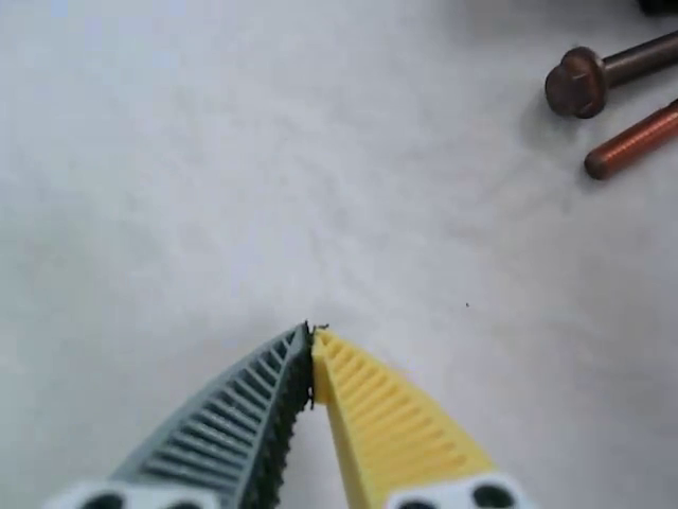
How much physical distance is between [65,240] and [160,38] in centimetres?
9.6

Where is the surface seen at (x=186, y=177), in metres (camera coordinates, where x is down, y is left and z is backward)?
(-0.030, 0.061, -0.189)

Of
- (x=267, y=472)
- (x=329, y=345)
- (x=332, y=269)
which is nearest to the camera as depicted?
(x=267, y=472)

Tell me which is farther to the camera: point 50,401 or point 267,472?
point 50,401

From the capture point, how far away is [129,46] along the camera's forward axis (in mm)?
213

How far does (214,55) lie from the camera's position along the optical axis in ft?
0.661

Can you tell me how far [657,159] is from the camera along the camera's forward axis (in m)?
0.151

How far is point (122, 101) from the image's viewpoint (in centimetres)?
20.7

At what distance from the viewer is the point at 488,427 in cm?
13.9

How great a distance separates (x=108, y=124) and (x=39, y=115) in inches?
1.46

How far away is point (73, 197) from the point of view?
198 mm

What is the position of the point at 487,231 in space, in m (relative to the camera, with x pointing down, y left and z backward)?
(-0.007, -0.048, -0.155)

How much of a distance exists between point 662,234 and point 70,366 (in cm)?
20.6

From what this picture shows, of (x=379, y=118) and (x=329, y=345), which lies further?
(x=379, y=118)

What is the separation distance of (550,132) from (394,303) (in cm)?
7.7

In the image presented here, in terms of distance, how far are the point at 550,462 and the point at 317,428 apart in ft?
0.222

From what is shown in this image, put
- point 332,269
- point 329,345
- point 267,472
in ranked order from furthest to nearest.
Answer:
point 332,269 → point 329,345 → point 267,472

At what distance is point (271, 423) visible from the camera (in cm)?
9.3

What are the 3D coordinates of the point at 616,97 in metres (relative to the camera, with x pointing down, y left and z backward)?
(-0.052, -0.091, -0.158)

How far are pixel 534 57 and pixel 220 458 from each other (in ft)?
0.521

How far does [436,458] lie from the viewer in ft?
0.282

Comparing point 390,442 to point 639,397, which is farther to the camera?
point 639,397

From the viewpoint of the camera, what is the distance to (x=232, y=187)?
7.21 inches
